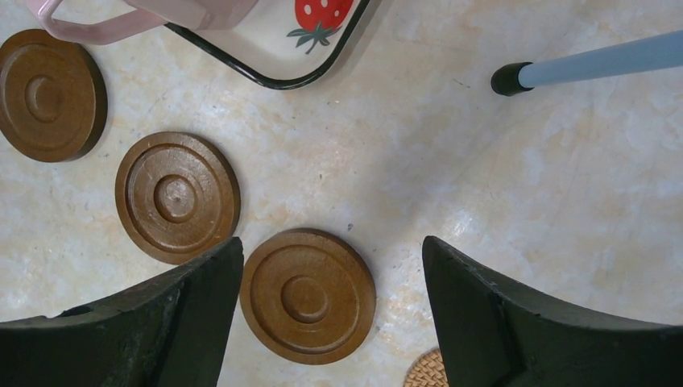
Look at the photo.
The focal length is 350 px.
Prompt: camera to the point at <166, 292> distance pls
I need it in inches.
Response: around 3.4 in

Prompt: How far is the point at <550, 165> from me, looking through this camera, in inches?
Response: around 9.2 in

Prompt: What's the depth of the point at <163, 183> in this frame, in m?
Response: around 0.287 m

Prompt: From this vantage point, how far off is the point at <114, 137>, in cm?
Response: around 29.5 cm

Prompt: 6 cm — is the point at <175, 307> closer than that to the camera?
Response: no

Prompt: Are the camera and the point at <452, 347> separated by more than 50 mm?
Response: yes

